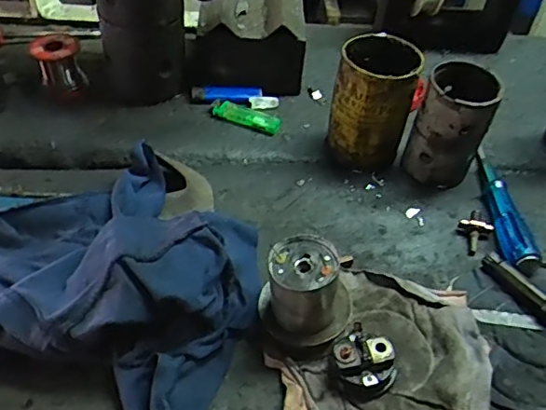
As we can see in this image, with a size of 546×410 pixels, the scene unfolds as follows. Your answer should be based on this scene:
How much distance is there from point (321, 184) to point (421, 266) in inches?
5.16

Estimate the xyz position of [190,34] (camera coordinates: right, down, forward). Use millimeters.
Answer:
(-95, -197, 654)

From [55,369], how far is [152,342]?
2.98 inches

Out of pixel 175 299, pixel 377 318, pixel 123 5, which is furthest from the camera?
pixel 123 5

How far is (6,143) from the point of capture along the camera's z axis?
0.604 metres

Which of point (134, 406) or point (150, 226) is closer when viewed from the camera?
point (134, 406)

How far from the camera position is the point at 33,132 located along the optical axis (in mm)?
611

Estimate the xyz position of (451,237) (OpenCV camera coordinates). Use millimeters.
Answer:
(169, 30, 536)

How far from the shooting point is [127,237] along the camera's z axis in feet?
1.461

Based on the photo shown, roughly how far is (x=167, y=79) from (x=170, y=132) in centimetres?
6.7

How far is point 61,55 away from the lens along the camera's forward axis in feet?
2.076

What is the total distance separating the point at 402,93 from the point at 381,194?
10.0 centimetres

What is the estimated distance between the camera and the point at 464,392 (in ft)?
1.340

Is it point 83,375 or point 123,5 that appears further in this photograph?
point 123,5

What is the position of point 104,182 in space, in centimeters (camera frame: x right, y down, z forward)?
(-16.3, -2.2, 54.7)

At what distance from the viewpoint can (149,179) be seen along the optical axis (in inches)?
21.32

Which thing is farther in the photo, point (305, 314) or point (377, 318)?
point (377, 318)

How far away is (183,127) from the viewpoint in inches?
24.51

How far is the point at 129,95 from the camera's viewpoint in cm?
64.5

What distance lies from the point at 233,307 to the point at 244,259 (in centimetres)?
4.4

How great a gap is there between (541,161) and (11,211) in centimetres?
54.9

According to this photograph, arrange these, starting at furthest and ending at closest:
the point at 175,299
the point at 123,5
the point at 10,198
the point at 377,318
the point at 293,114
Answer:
the point at 293,114 > the point at 123,5 > the point at 10,198 > the point at 377,318 > the point at 175,299

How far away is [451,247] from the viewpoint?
20.79 inches
